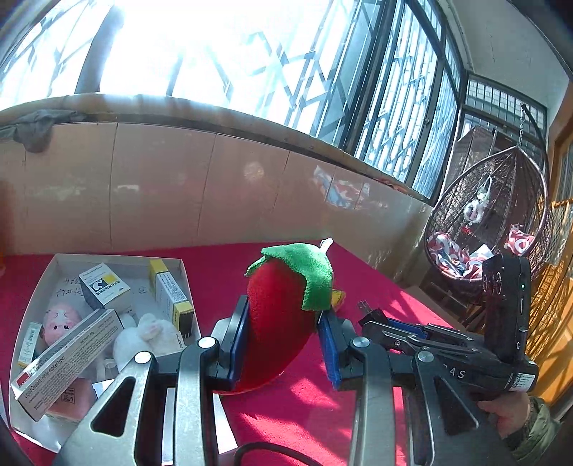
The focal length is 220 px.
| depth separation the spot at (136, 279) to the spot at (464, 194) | 92.2cm. |
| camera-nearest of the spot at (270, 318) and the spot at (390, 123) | The spot at (270, 318). |
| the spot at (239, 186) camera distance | 47.7cm. |
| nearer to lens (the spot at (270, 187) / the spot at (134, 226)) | The spot at (134, 226). |
